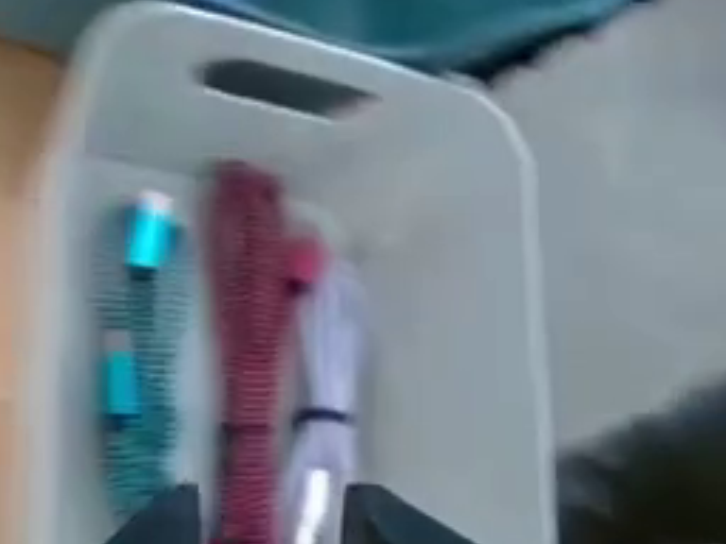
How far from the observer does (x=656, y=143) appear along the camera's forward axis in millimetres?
1972

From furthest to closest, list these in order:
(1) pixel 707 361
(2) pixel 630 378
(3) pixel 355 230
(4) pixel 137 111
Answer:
(1) pixel 707 361 > (2) pixel 630 378 > (3) pixel 355 230 > (4) pixel 137 111

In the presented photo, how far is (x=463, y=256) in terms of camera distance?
0.950 feet

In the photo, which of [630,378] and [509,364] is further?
[630,378]

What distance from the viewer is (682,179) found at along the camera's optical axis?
1990 millimetres

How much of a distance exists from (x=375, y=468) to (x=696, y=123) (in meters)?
1.901

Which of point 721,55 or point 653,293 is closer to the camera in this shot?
point 653,293

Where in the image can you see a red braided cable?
[245,449]

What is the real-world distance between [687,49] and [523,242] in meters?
1.988

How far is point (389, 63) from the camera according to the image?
0.261 m

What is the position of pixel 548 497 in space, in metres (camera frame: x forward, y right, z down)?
(0.259, 0.049, 0.062)

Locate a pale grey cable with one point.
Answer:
(327, 389)

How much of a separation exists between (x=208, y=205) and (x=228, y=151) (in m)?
0.022

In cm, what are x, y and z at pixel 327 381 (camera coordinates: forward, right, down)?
(30.8, -1.3, 3.7)

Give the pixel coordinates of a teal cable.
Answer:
(137, 361)

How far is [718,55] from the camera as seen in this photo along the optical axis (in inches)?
85.54

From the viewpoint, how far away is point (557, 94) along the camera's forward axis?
1.841 m

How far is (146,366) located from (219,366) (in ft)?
0.107

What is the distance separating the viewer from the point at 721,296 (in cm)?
196.7

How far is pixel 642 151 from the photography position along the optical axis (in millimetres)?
1943
